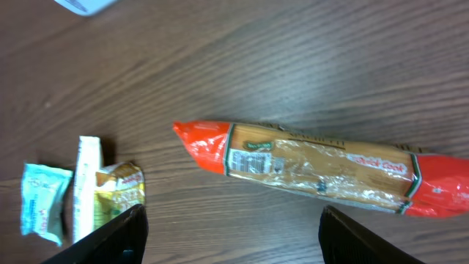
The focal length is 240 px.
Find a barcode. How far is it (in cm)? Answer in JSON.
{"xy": [251, 162], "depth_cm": 24.8}
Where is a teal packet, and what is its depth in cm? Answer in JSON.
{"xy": [46, 180], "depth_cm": 36.5}
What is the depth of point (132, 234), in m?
0.08
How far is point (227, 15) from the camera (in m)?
0.30
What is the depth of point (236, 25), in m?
0.30
